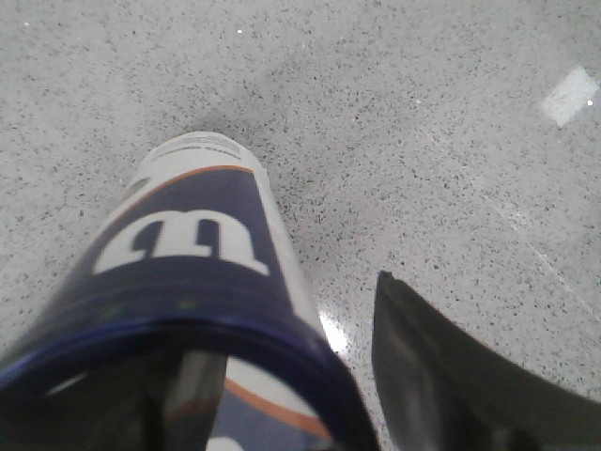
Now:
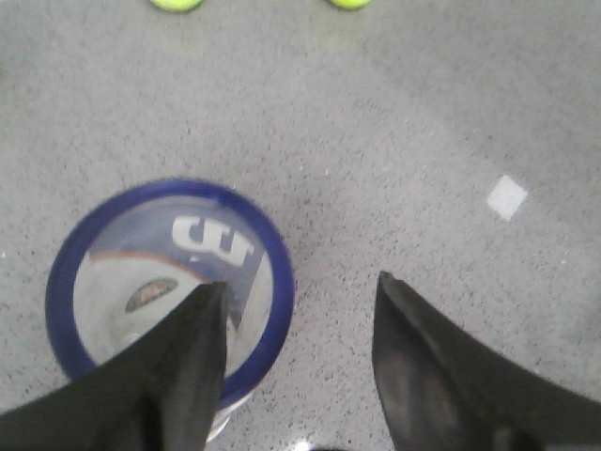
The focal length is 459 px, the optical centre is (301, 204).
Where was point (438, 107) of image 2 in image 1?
out of view
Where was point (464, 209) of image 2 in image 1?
[565, 31]
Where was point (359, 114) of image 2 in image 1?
out of view
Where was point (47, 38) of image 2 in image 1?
out of view
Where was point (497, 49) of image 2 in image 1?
out of view
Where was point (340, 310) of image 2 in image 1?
[404, 130]
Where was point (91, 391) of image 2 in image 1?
on the gripper
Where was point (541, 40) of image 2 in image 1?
out of view
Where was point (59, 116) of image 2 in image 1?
out of view
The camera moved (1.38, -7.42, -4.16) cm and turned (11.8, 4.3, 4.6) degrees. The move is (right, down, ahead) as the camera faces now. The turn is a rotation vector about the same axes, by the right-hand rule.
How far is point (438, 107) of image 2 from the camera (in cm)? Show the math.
In image 1: out of view, so can't triangulate
Depth ~ 47.7 cm
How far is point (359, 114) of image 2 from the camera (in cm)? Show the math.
In image 1: out of view, so can't triangulate
Depth ~ 45.4 cm
